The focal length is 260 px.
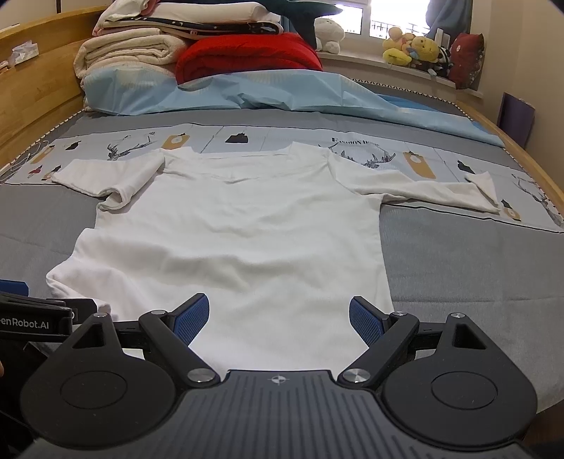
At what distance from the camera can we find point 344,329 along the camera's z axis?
0.267 m

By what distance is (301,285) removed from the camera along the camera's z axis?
1.017ft

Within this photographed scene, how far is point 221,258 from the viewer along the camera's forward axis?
0.324 m

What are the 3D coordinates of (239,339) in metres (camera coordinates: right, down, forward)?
(-0.042, 0.106, 0.259)

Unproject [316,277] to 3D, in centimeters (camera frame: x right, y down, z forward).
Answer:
(4.5, 4.8, 31.8)

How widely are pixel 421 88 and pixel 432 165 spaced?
0.968 m

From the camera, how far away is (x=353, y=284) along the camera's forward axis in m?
0.309

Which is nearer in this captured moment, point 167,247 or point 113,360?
point 113,360

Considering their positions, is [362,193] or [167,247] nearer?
[167,247]

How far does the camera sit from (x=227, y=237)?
14.46 inches

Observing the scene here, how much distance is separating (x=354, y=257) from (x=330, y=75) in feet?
2.315

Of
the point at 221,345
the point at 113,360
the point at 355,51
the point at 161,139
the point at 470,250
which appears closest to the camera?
the point at 113,360

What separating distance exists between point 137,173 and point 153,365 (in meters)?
0.484

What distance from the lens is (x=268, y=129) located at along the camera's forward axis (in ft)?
2.192

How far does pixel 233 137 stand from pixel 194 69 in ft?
1.549

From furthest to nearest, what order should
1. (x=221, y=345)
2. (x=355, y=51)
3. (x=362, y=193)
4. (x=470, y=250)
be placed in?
(x=355, y=51), (x=362, y=193), (x=470, y=250), (x=221, y=345)

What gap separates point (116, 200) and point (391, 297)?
18.51 inches

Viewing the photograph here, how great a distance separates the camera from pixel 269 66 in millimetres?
785

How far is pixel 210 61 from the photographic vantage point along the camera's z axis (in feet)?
2.576

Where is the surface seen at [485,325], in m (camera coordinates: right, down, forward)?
(0.273, 0.115, 0.256)

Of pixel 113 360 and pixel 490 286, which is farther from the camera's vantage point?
pixel 490 286

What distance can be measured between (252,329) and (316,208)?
22.2 centimetres

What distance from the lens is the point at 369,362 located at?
6.2 centimetres
